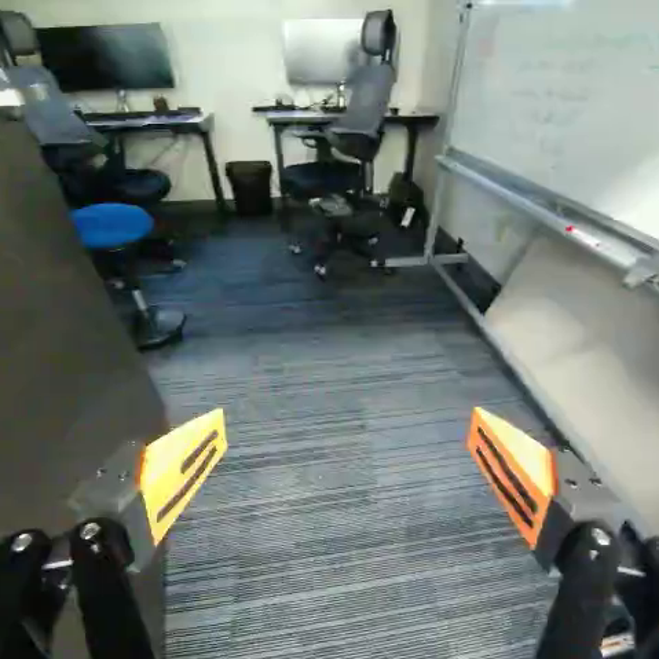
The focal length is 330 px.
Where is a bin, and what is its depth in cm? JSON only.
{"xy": [252, 186], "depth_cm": 271.3}
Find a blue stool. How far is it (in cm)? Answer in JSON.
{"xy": [114, 227], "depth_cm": 117.1}
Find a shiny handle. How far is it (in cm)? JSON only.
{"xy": [0, 94], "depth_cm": 52.9}
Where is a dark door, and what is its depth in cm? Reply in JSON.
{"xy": [6, 346], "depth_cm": 44.2}
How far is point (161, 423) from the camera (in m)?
1.111
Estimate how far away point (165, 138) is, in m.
2.614
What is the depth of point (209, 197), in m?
2.956
